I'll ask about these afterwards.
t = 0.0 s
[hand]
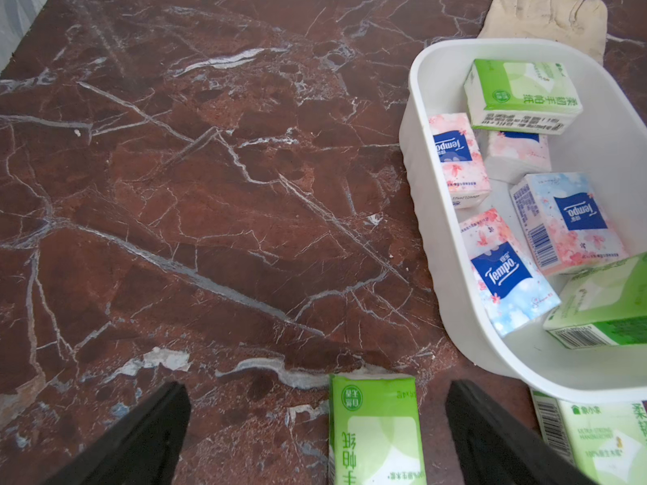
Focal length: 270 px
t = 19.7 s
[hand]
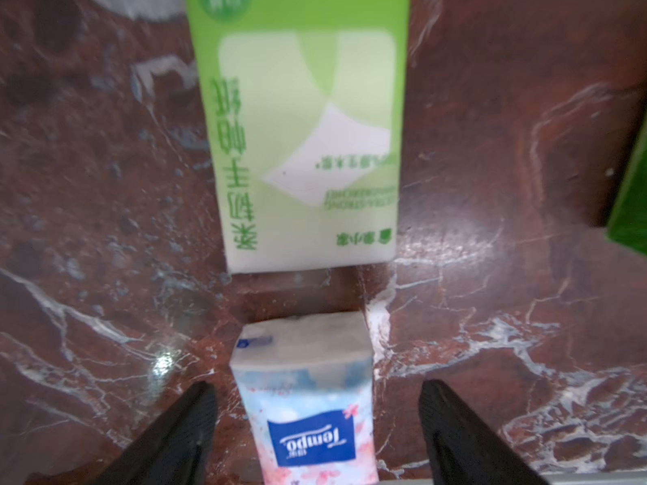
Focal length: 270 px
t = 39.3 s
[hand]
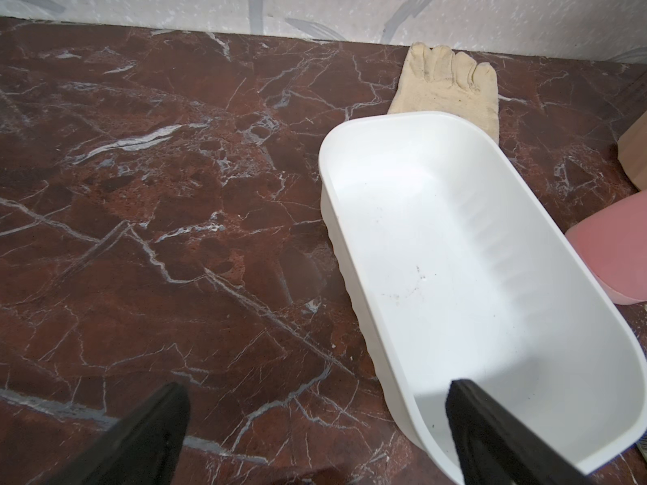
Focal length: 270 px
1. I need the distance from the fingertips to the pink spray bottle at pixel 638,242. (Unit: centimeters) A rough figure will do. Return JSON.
{"result_cm": 30}
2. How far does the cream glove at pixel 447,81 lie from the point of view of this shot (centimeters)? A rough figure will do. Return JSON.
{"result_cm": 37}
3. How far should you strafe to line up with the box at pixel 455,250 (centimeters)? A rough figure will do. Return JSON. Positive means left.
{"left_cm": -13}
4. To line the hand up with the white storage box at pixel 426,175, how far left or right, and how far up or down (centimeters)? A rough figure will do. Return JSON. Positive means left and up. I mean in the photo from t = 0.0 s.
{"left_cm": -8, "up_cm": 4}
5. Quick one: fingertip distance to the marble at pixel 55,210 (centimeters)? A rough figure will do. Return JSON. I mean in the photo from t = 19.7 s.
{"result_cm": 11}
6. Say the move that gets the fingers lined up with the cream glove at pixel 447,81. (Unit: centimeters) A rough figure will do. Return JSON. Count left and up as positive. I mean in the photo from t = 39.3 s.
{"left_cm": -18, "up_cm": 10}
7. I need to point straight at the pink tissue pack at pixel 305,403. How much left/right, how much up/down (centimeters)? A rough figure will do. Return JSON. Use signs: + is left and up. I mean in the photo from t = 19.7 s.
{"left_cm": 0, "up_cm": -1}
